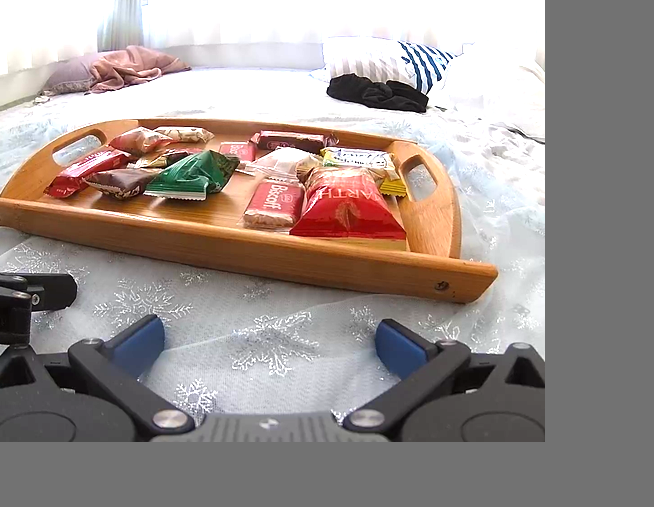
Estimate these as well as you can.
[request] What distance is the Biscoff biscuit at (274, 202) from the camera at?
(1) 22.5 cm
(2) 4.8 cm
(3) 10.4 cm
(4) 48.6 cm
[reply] (1)
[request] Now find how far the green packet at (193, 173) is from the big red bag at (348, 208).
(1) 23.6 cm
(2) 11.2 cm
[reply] (2)
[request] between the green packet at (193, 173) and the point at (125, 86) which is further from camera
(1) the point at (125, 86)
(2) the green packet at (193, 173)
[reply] (1)
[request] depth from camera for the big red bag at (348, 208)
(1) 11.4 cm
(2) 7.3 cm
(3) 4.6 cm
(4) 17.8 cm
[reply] (4)
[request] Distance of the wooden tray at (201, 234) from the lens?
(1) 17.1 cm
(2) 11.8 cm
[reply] (1)
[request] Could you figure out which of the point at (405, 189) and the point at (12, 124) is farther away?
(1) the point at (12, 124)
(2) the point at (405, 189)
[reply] (1)
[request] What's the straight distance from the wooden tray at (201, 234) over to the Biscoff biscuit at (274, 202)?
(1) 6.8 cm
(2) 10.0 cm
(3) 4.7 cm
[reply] (1)
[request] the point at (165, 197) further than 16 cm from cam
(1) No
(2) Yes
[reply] (2)
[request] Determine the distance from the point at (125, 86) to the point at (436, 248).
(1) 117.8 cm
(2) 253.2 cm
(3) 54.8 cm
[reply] (1)
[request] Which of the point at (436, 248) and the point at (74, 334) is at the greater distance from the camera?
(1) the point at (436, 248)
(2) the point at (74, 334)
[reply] (1)
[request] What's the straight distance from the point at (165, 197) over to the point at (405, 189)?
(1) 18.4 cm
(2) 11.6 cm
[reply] (1)
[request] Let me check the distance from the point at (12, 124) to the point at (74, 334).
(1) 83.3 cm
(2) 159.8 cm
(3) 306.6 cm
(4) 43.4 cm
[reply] (1)
